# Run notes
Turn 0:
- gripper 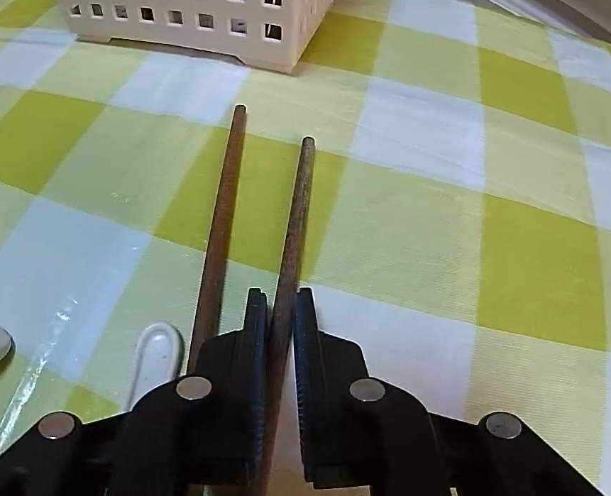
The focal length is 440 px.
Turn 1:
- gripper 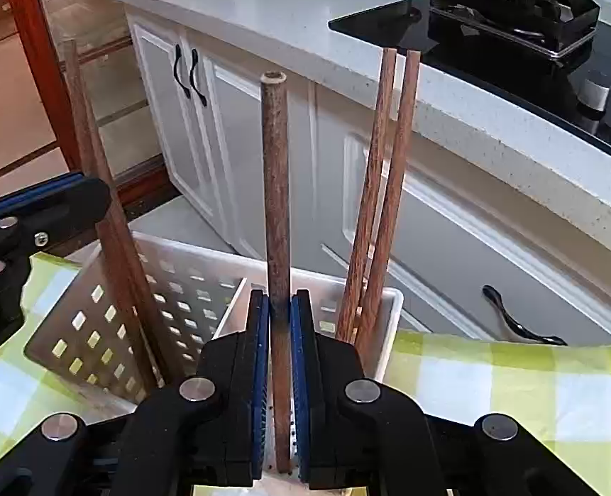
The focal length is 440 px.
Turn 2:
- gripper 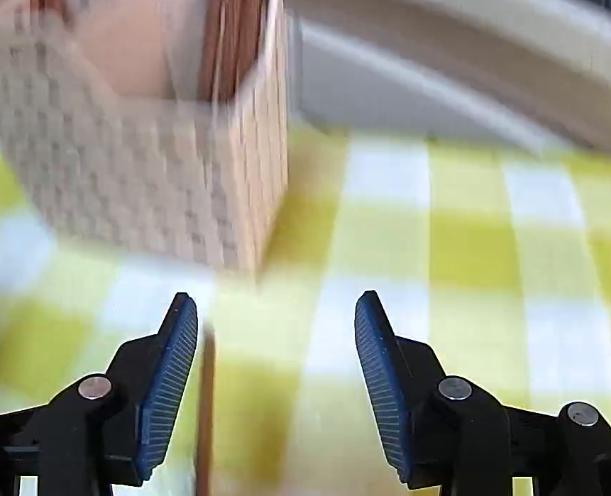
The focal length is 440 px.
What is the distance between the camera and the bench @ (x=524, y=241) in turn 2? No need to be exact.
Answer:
247mm.
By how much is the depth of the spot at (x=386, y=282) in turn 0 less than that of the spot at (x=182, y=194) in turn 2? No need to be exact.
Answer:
40mm.
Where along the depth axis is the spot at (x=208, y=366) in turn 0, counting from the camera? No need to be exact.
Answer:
91mm.
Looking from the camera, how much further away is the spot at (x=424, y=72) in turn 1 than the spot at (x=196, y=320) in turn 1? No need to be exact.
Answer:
197mm.
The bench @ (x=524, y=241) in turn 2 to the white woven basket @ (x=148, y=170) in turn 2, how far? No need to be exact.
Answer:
217mm.
